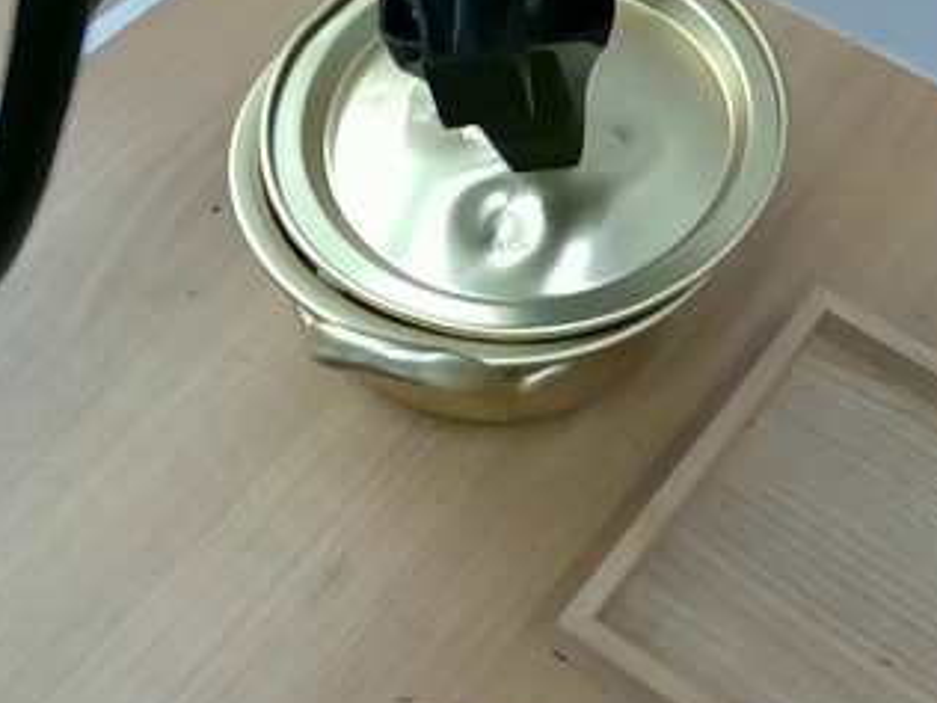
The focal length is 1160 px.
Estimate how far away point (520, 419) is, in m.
0.399
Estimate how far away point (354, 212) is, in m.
0.357
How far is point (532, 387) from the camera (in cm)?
35.3
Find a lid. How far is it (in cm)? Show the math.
Pixel: (401, 206)
Endpoints: (268, 188), (784, 93)
Apparent size = sqrt((784 - 268)^2 + (188 - 93)^2) = 525 px
Actual size: about 16.8 cm
Distance = focal length * actual size / apparent size = 1160 * 16.8 / 525 = 37.1 cm
